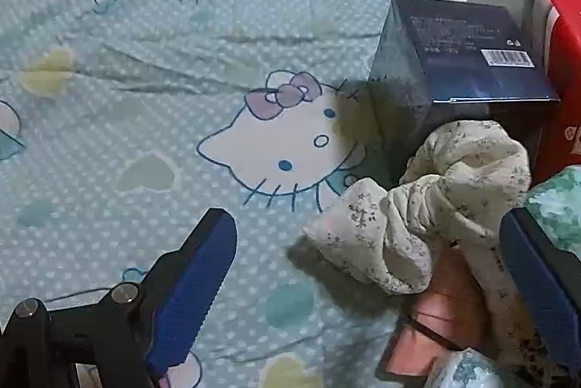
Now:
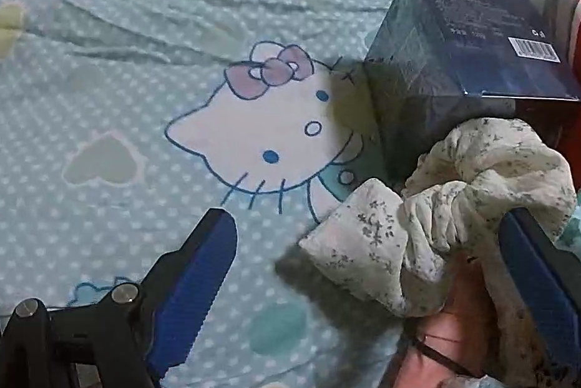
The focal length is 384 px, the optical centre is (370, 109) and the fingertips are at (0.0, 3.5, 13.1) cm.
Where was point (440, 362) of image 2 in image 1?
[433, 338]
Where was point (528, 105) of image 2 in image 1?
[501, 107]
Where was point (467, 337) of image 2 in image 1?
[457, 316]
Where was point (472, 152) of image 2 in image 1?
[444, 149]
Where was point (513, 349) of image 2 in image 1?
[502, 329]
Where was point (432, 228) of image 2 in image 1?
[407, 212]
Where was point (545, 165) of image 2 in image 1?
[505, 154]
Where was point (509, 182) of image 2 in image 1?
[476, 171]
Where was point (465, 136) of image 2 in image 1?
[441, 137]
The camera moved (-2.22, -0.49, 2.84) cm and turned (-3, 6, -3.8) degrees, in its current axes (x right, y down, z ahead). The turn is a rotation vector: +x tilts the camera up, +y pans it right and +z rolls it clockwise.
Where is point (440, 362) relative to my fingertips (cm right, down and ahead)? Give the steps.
Match in image 1: (433, 338)
Lens distortion: too large to triangulate
Estimated depth ~ 12.6 cm
Right of the camera ~ 2.8 cm
Down from the camera ~ 10.0 cm
Offset = (right, down, depth) - fingertips = (2.8, 10.0, 12.6) - (0.0, 3.5, 13.1) = (2.8, 6.5, -0.5) cm
Is that point where the fingertips would close? no
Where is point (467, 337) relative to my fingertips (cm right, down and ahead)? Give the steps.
Match in image 1: (457, 316)
Lens distortion: noticeable, but triangulation still works here
Corrected for the turn = (457, 316) rotated by (3, -6, 3.8) degrees = (401, 291)
Parallax in x = 401 - 467 = -66 px
Pixels from centre = 401 - 370 = 31 px
Depth = (focal length * move right - pixels from centre * move ahead) / parallax = (384 * (-2.22) - 31 * 2.84) / (-66) = (-852.48 - 88.04) / (-66) = -940.52 / (-66) = 14.3 cm
Right of the camera ~ 4.2 cm
Down from the camera ~ 10.0 cm
Offset = (right, down, depth) - fingertips = (4.2, 10.0, 14.3) - (0.0, 3.5, 13.1) = (4.2, 6.5, 1.2) cm
Is that point where the fingertips would close? no
